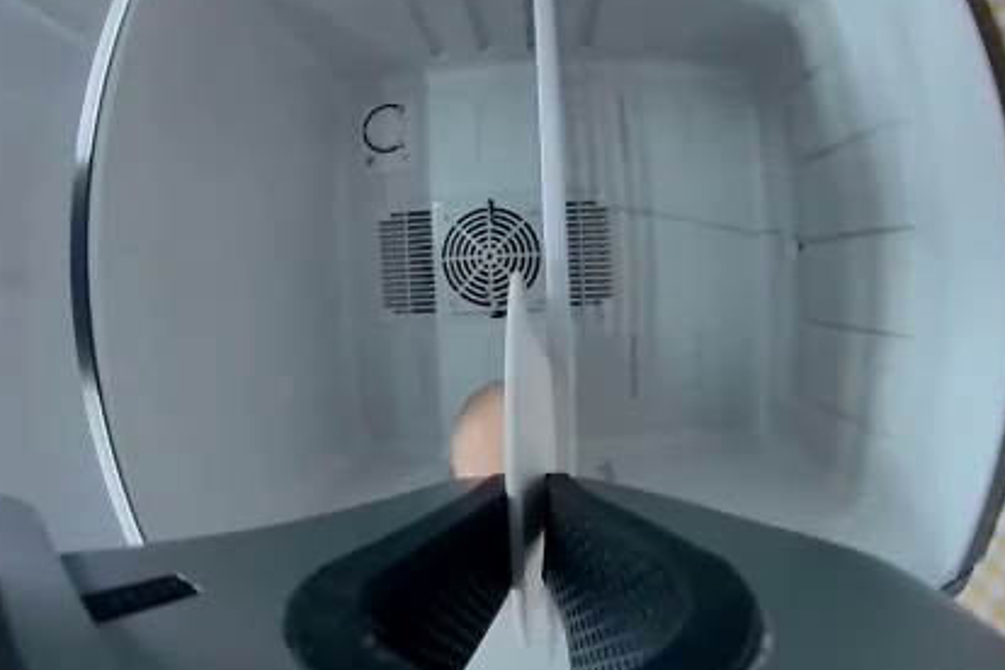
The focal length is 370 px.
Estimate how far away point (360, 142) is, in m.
0.296
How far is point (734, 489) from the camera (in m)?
0.229
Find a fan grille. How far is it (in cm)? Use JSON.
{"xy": [491, 243], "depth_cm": 29.2}
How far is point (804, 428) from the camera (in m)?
0.248
